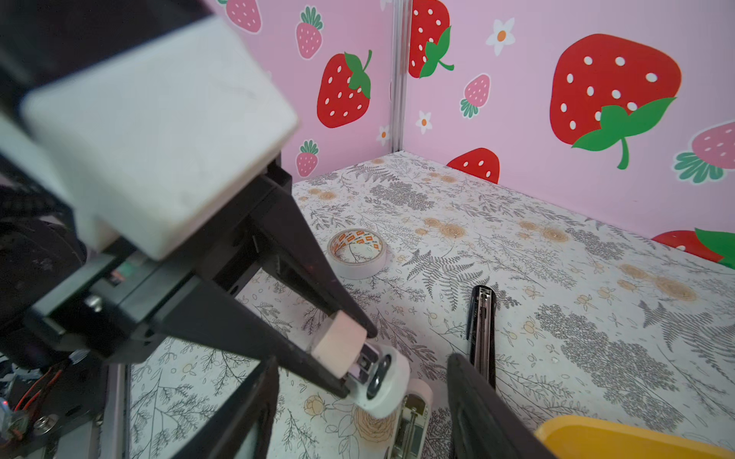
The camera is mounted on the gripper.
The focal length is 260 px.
[INFO] 3D distance between the long black stapler seen at (481, 329) and the surface at (497, 56) (cm): 57.3
[INFO] the surface at (497, 56)/the surface at (397, 444) closer to camera: surface at (397, 444)
[INFO] closer to viewer the long black stapler seen at (481, 329) vs the surface at (341, 157): long black stapler seen at (481, 329)
[INFO] the surface at (241, 270) distance to camera (cm): 14.1
[INFO] depth reading for the surface at (443, 136) (cm): 74.5
[INFO] real distance the surface at (341, 157) to the surface at (241, 270) (cm): 67.8
[INFO] deeper object, the surface at (190, 268) vs the surface at (580, 356): surface at (580, 356)
